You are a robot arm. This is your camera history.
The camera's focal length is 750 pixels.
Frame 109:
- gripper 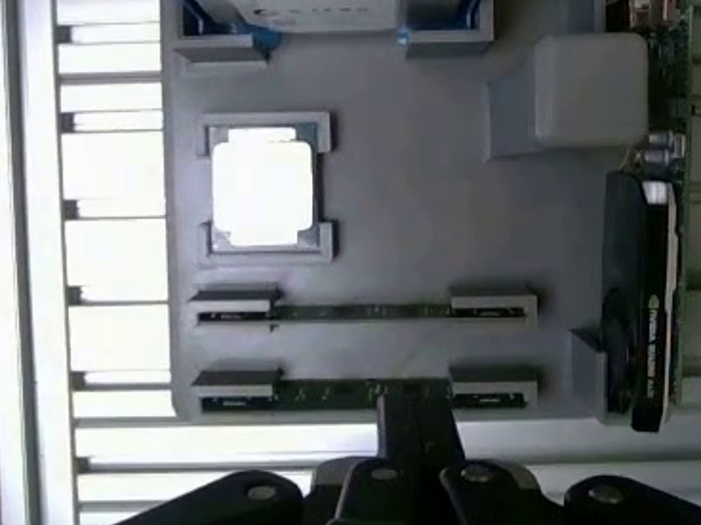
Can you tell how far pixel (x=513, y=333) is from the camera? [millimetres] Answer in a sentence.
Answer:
It's roughly 334 millimeters from the lens.
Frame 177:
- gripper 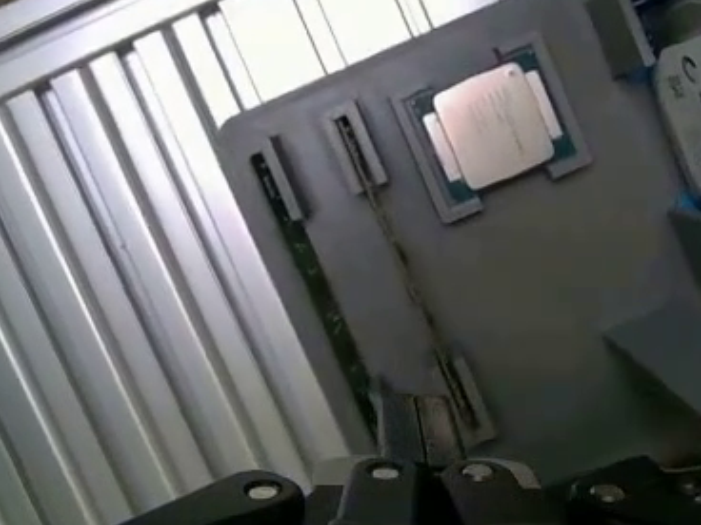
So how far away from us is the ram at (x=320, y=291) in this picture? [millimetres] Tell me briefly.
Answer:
Roughly 310 millimeters.
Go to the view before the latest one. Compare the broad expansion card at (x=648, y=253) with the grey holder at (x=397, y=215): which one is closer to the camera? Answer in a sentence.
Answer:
It's the broad expansion card.
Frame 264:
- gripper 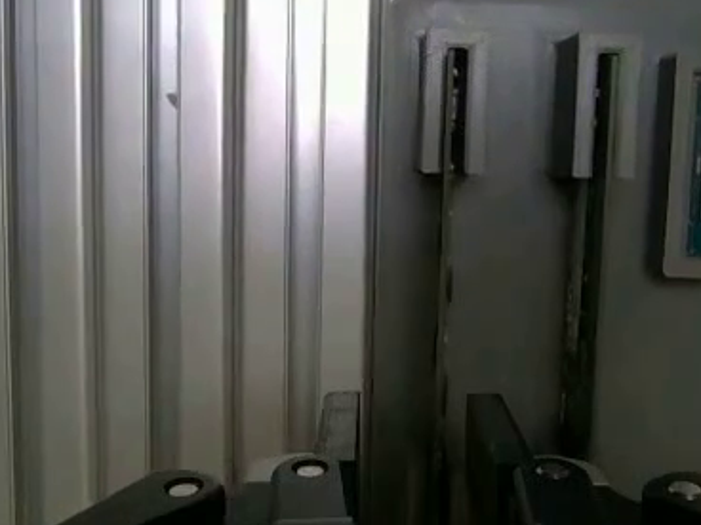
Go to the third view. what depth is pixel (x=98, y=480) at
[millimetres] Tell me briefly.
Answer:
Approximately 226 millimeters.
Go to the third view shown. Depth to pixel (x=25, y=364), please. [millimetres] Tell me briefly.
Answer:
Around 221 millimeters.
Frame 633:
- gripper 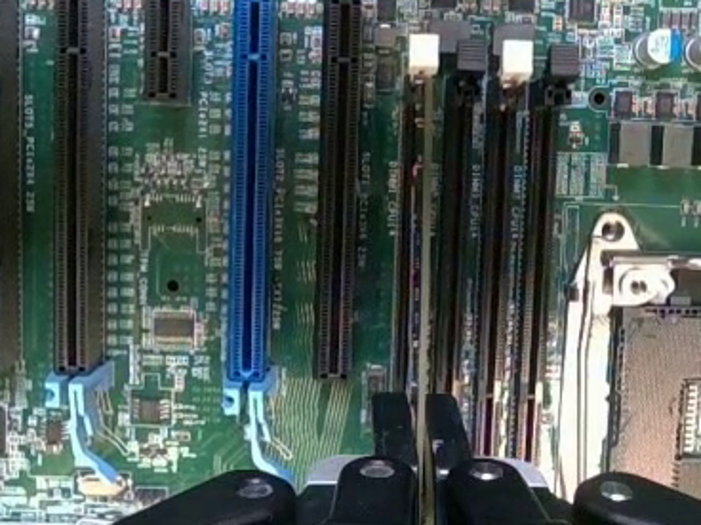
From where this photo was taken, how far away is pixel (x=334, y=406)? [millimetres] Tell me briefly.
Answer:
Maybe 191 millimeters.
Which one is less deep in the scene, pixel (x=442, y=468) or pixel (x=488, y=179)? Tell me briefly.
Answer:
pixel (x=442, y=468)
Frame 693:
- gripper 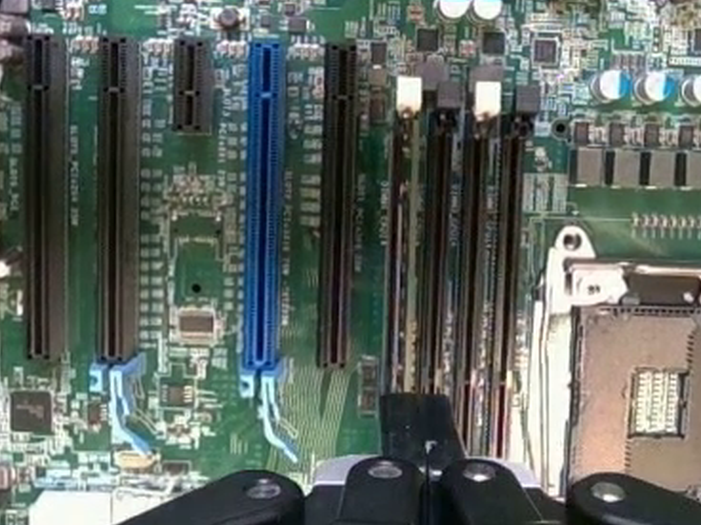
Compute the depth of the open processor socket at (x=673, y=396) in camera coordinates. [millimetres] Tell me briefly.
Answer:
Looks like 222 millimeters.
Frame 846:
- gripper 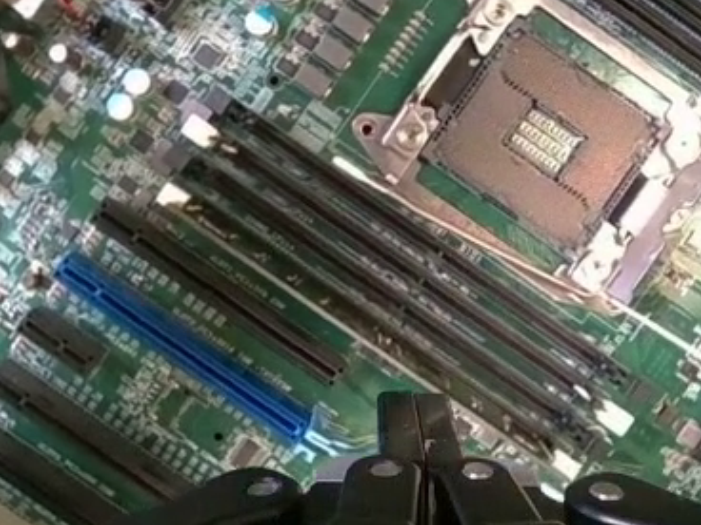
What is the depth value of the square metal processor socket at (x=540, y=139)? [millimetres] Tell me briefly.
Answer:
Roughly 230 millimeters from the viewpoint.
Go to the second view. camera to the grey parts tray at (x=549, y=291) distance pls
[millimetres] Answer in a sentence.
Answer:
It's about 316 millimeters away.
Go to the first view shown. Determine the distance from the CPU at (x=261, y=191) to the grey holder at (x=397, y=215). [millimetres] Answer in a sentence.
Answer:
It comes to 60 millimeters.
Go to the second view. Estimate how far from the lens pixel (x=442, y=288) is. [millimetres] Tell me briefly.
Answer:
Estimated at 318 millimeters.
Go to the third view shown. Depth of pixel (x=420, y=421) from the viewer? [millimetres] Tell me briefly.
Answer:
Somewhere near 213 millimeters.
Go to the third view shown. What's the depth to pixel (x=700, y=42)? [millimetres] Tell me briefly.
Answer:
195 millimeters.
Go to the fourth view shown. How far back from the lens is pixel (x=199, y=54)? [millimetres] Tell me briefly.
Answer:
Around 177 millimeters.
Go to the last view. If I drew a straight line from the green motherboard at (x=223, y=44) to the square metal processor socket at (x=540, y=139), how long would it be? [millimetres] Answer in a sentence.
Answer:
It comes to 103 millimeters.
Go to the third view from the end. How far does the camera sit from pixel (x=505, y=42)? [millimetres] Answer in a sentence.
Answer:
Pixel (x=505, y=42) sits about 161 millimeters away.
